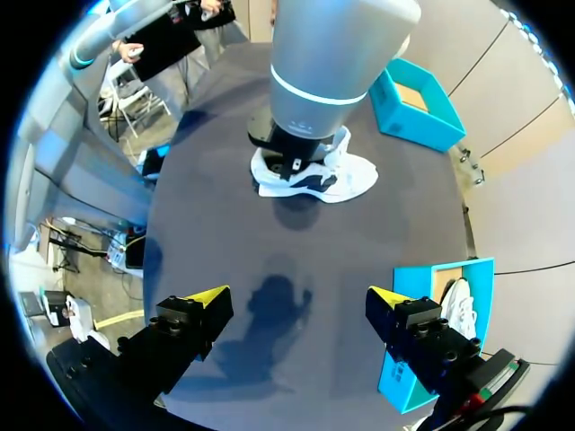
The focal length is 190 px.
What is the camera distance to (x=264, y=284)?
0.388m

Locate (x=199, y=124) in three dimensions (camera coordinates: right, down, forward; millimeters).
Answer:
(-310, -295, 464)

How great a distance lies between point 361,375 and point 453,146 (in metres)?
0.930

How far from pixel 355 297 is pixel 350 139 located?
1.379ft

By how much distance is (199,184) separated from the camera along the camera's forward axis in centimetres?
42.3

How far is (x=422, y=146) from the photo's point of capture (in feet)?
1.719

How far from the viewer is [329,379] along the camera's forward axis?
0.343 m

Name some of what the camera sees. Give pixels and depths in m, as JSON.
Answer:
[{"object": "shoe", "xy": [346, 175], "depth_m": 0.388}]

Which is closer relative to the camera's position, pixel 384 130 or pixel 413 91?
pixel 384 130

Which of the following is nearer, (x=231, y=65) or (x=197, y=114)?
(x=197, y=114)

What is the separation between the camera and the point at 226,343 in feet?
1.136

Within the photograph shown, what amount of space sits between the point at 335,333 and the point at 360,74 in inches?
18.07

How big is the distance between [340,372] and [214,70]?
1107 mm

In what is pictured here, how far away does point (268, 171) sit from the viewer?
0.352 m

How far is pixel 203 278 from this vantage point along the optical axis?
376mm

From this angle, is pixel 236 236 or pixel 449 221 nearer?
pixel 236 236

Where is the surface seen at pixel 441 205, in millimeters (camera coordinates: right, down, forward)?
(451, -50, 480)

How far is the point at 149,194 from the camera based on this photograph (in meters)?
0.673
